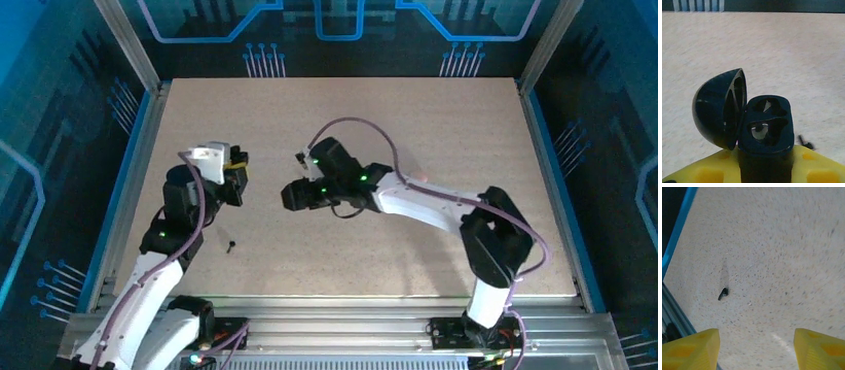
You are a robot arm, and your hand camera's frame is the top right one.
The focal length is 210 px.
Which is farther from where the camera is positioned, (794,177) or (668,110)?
(668,110)

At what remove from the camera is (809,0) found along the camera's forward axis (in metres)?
0.579

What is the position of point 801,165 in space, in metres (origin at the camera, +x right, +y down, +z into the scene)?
(0.016, 0.025, 0.070)

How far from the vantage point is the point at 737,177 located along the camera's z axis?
2.58 inches

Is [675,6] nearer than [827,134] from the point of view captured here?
No

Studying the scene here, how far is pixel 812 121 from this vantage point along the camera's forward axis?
14.38 inches

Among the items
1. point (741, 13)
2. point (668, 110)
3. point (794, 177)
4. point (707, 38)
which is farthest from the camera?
point (741, 13)

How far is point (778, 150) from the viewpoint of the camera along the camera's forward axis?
0.067 meters

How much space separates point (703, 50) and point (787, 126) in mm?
398

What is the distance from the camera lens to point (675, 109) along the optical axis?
0.349 meters

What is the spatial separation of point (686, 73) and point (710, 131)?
0.351 metres

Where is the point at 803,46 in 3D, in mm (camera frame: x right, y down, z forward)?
(123, -110, 500)

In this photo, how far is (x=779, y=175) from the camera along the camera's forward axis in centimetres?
7.1

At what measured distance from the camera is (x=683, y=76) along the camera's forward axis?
0.393 metres

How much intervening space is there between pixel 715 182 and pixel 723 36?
1.467 feet

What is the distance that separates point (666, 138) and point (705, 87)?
0.890ft

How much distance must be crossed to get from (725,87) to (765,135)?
0.98 inches

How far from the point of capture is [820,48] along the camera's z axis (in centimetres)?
50.0

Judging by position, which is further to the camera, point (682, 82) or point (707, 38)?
point (707, 38)

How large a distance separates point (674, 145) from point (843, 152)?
0.262m

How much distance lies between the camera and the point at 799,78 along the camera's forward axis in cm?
42.9

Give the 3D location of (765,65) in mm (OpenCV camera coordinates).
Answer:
(26, -56, 441)

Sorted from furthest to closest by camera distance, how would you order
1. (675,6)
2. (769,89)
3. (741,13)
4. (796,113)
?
(741,13) > (675,6) > (769,89) > (796,113)
